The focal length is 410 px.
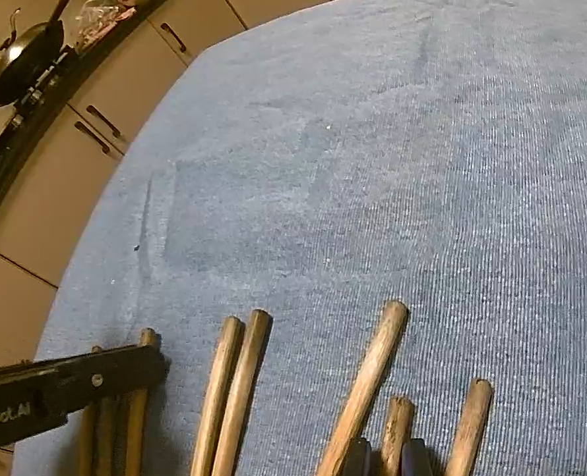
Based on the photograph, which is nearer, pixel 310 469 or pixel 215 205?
pixel 310 469

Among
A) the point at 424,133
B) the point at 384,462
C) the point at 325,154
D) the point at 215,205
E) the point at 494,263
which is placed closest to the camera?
the point at 384,462

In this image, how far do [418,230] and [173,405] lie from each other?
131mm

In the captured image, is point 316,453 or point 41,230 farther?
point 41,230

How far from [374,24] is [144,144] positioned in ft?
0.731

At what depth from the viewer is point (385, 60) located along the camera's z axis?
0.794 feet

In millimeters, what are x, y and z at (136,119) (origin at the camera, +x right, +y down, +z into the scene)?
(-447, -352, 1058)

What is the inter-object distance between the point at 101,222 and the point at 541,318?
0.322m

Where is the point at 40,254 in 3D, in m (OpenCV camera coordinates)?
(-0.590, -0.005, 0.812)

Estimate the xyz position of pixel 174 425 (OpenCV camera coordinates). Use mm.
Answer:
(-57, 79, 163)

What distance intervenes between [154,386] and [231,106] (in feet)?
0.696

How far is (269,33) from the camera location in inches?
14.78

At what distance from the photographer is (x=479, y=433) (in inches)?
3.91

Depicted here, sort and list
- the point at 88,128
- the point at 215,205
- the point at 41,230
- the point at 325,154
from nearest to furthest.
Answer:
the point at 325,154 → the point at 215,205 → the point at 41,230 → the point at 88,128

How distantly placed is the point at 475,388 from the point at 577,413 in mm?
34

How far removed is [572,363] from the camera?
0.319 feet

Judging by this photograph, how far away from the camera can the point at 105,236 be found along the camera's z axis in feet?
0.983

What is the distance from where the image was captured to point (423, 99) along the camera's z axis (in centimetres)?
20.1

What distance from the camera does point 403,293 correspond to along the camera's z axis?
141 millimetres

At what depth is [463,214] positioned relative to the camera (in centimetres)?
14.8

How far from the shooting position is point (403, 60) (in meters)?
0.234

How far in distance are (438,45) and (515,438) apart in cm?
23.1

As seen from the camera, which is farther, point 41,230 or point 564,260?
point 41,230
